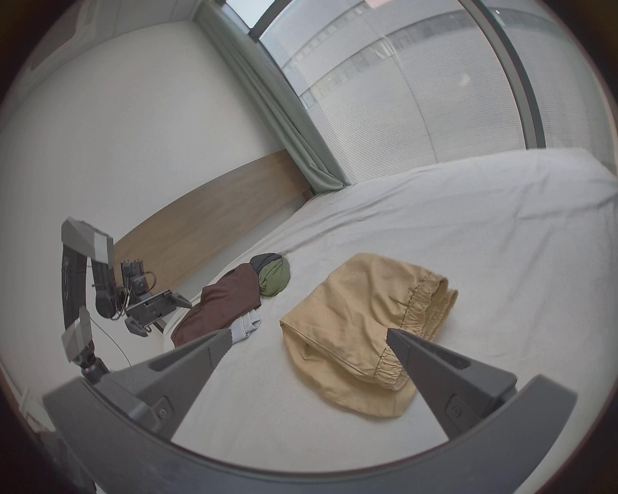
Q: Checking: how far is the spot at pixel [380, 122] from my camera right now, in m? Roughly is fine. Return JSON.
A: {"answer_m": 0.88}
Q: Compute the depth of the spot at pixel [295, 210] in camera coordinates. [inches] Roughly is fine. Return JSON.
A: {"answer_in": 53}
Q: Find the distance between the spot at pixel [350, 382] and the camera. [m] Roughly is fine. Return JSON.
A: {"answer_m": 0.17}
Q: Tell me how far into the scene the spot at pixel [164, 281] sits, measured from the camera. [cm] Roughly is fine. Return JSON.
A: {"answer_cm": 70}
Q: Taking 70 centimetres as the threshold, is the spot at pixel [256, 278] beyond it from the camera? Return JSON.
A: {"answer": false}
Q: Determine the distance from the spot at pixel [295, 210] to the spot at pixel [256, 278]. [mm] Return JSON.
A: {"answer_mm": 915}
